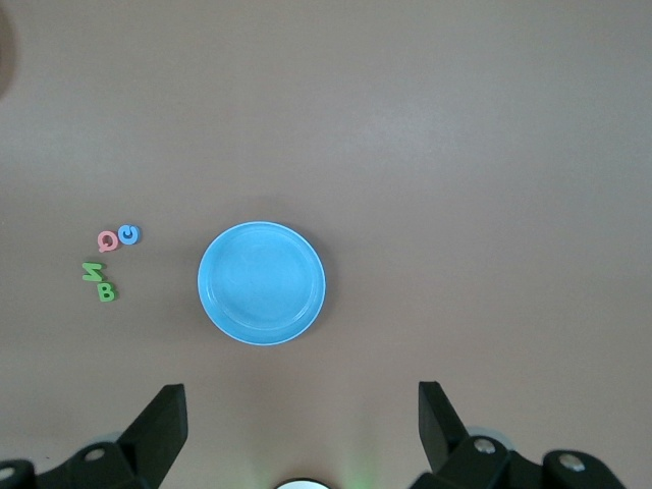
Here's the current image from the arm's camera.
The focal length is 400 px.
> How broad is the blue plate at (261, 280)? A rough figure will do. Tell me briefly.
The width of the blue plate at (261, 280) is 20 centimetres.
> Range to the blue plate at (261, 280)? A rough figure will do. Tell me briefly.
The blue plate at (261, 280) has a depth from the camera of 63 centimetres.
